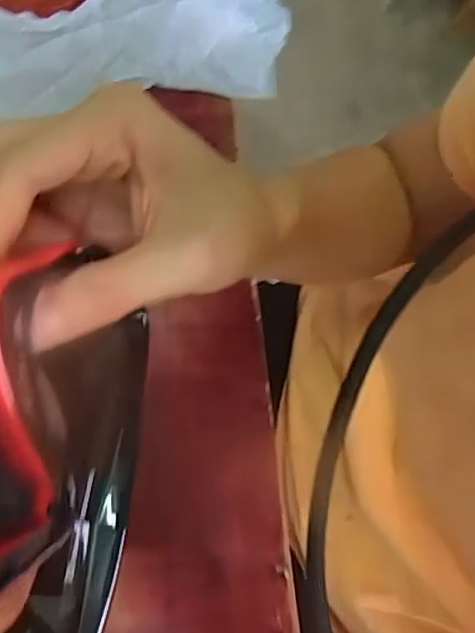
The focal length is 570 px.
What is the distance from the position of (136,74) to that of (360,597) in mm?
407

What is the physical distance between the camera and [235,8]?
1.604 feet

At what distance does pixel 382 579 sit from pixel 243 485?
11.8 cm

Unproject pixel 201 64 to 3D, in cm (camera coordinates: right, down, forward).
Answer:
(-3.2, -20.7, 45.9)

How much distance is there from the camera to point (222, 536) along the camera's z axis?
1.200 feet

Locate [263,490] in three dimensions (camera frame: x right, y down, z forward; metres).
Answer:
(0.011, 0.109, 0.384)

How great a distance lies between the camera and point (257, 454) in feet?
1.277

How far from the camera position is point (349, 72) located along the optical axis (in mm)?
1490

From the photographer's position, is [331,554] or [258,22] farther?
[258,22]

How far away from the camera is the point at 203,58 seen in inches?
18.19

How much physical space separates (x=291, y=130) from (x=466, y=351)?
1.302 meters

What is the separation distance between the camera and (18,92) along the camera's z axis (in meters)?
0.421

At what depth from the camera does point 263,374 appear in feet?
1.328

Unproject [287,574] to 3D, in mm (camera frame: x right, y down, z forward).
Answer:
(25, 154, 368)

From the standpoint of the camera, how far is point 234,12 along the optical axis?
0.488m

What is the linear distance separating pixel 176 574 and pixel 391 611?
151 mm

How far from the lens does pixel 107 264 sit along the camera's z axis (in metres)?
0.167

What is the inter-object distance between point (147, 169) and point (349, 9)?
1.811 meters

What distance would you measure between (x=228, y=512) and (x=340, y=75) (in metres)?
1.341
